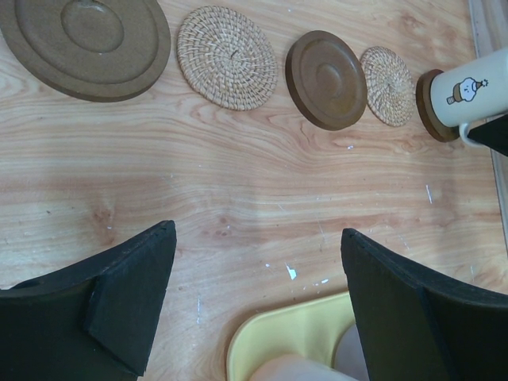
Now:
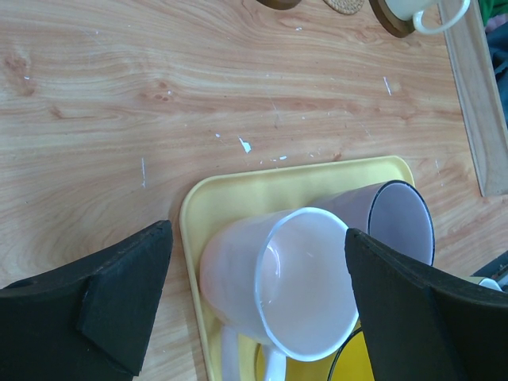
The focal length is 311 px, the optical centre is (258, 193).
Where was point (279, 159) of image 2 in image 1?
[321, 282]
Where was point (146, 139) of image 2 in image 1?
[204, 276]
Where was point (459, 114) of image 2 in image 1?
[498, 214]
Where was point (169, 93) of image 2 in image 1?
[228, 227]
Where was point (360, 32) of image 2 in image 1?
[407, 142]
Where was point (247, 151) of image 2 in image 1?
[292, 278]
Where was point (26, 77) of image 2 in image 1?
[109, 227]
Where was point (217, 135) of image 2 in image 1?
[267, 265]
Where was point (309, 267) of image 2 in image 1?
out of view
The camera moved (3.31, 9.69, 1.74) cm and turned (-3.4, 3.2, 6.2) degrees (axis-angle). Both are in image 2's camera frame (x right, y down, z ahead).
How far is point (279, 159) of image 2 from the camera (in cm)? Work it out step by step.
In image 1: (321, 282)
Lens distortion: small
Without the rotation = (321, 282) rotated by (3.4, -3.2, -6.2) degrees = (310, 255)
Disparity in y = 255 - 159 = 96 px
Pixels from centre = 255 - 193 = 62 px
Depth = (focal length * move down - pixels from centre * move ahead) / disparity = (311 * 9.69 - 62 * 1.74) / 96 = (3013.59 - 107.88) / 96 = 2905.71 / 96 = 30.3 cm
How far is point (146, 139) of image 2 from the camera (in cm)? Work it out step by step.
In image 1: (204, 276)
Lens distortion: small
Without the rotation = (204, 276) rotated by (3.4, -3.2, -6.2) degrees = (195, 264)
Disparity in y = 264 - 139 = 125 px
Pixels from centre = 264 - 193 = 71 px
Depth = (focal length * move down - pixels from centre * move ahead) / disparity = (311 * 9.69 - 71 * 1.74) / 125 = (3013.59 - 123.54) / 125 = 2890.05 / 125 = 23.1 cm
